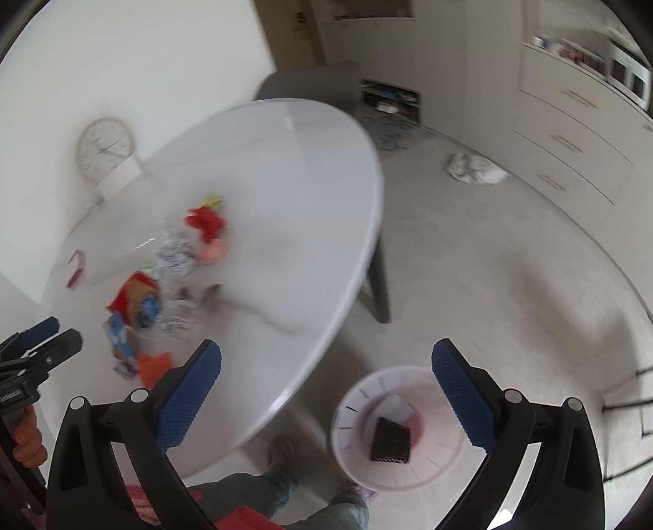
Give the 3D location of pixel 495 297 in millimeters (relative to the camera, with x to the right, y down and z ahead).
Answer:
(761, 143, 973)

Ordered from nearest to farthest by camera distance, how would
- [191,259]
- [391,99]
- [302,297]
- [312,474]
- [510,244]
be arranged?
[302,297] < [191,259] < [312,474] < [510,244] < [391,99]

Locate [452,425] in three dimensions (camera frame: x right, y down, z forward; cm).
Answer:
(25.1, 31.7, 39.3)

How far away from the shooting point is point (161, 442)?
5.0cm

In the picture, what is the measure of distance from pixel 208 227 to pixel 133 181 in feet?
2.129

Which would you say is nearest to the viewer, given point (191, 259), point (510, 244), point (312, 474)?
point (191, 259)

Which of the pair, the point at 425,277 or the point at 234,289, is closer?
the point at 234,289

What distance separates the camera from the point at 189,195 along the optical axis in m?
0.510

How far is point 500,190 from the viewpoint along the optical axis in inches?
51.43

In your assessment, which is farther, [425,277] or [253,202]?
[425,277]

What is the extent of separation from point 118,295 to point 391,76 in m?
2.300

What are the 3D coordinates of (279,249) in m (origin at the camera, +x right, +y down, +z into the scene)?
(-0.065, -0.022, 0.358)

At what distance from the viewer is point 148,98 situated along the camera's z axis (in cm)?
62.3

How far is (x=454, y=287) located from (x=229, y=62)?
52.92 inches

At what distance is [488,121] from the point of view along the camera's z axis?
4.087ft

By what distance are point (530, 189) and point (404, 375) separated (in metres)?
1.614

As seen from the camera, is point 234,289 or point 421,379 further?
point 421,379

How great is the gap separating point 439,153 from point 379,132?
555 mm

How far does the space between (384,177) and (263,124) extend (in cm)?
106.4

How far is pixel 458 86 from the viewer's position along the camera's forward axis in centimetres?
125.0

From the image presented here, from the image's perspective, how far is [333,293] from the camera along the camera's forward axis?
0.302 m

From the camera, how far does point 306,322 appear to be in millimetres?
288

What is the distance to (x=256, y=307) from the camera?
313 millimetres
